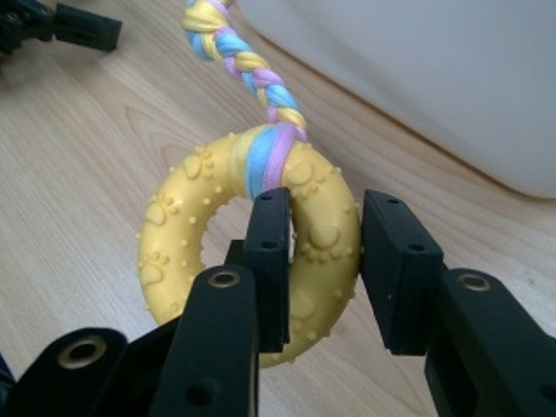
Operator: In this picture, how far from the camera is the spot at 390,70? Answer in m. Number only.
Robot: 0.178
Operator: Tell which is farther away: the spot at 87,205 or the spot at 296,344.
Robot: spot at 87,205
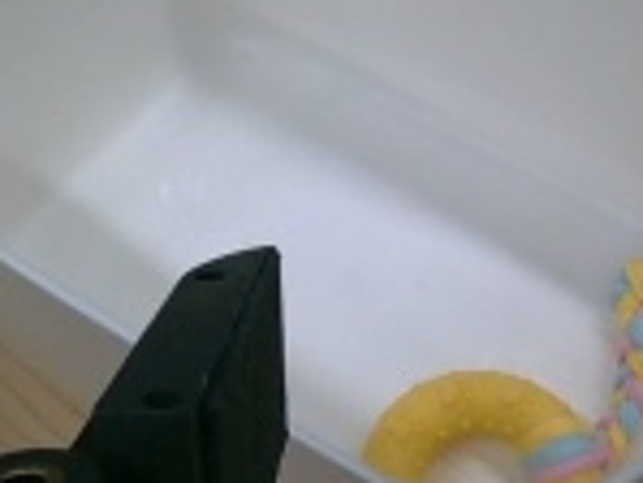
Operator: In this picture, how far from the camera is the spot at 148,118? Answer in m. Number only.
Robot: 0.384
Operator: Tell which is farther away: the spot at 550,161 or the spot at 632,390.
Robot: spot at 550,161
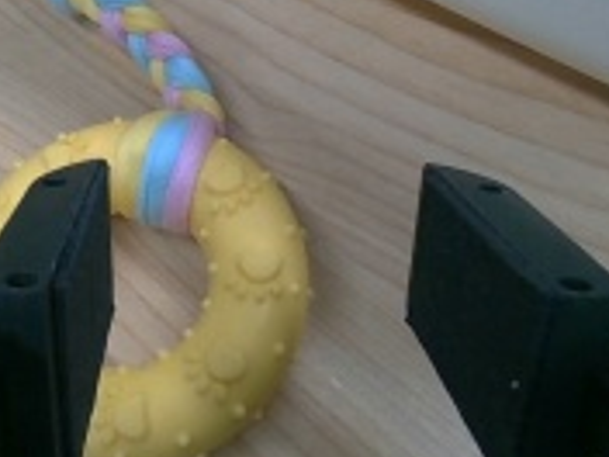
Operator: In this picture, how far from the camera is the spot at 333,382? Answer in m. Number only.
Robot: 0.150
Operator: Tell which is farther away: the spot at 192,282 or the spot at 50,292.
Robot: spot at 192,282
